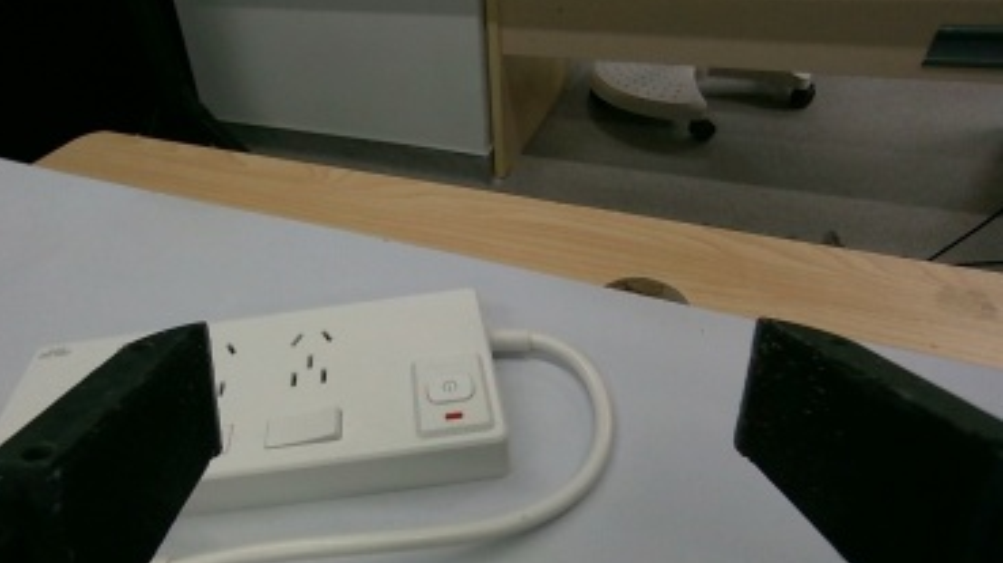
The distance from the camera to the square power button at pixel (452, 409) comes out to 22.5 cm.
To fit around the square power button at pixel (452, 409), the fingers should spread 2.6 cm.
